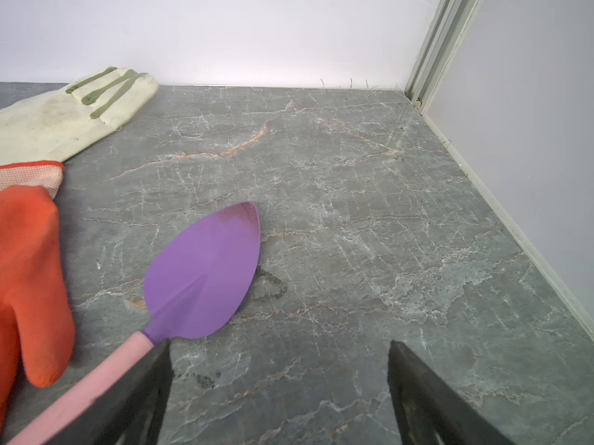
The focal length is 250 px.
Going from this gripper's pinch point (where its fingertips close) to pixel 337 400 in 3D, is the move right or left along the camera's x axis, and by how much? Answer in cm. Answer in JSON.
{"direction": "right", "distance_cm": 3.1}

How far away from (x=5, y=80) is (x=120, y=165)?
28.7cm

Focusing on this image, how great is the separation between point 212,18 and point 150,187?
255 mm

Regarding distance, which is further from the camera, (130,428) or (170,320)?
(170,320)

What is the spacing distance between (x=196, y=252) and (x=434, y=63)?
0.423 meters

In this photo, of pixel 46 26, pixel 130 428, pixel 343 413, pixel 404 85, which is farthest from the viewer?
pixel 404 85

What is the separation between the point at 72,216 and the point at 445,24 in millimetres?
498

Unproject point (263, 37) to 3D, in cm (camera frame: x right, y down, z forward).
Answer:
(-5.0, -25.3, 35.4)

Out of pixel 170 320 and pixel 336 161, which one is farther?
pixel 336 161

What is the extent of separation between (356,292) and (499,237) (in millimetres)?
152

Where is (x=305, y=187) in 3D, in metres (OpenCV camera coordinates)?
(0.008, -0.033, 0.249)

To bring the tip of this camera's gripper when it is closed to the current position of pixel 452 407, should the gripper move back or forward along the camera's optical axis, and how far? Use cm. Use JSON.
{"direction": "back", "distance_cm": 2.9}

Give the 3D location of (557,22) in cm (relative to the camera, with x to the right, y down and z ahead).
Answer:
(24.3, -17.6, 24.7)

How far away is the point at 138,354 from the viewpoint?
0.436 feet

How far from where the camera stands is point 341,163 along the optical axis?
0.911 feet

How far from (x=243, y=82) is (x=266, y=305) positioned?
349 millimetres

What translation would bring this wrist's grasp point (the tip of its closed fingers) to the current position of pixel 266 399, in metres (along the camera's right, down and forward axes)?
(-0.010, 0.047, 0.049)

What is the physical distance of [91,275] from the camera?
0.170m

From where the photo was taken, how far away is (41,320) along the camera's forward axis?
0.437 feet

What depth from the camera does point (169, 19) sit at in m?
0.320

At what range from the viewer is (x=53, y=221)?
172 millimetres

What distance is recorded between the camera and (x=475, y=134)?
1.036 feet

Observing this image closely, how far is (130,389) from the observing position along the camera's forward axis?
7.5 centimetres

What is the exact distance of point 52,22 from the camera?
0.991 feet

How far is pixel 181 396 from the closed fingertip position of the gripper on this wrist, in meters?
0.085

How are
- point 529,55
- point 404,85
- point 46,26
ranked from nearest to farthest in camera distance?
1. point 529,55
2. point 46,26
3. point 404,85

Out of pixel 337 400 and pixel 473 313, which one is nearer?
pixel 337 400
